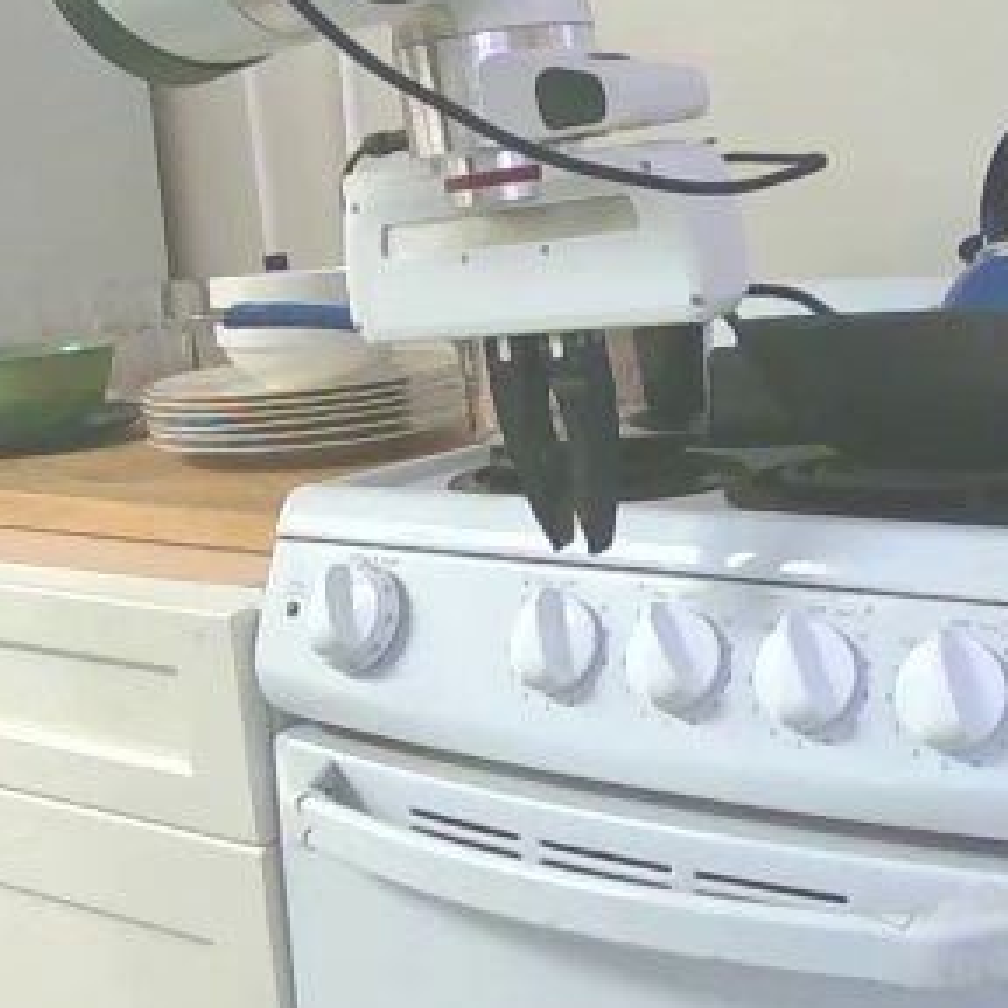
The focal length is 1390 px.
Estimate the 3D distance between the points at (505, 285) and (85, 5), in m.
0.19
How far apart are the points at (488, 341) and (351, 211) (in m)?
0.09
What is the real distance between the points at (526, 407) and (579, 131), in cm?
13.3
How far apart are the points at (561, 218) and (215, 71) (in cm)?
15.1
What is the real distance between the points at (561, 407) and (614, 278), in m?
0.07
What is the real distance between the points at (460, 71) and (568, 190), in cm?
6.3
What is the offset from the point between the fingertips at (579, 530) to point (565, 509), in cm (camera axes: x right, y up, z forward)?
-0.6, 0.9, 0.0
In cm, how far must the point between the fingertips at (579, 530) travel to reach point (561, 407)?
6.1
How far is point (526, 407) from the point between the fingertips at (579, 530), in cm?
6.1
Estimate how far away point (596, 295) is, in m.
0.57
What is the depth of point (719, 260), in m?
0.55
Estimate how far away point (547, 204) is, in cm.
57.7
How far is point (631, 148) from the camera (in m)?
0.54
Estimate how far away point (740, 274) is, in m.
0.56
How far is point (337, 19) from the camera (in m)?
0.50
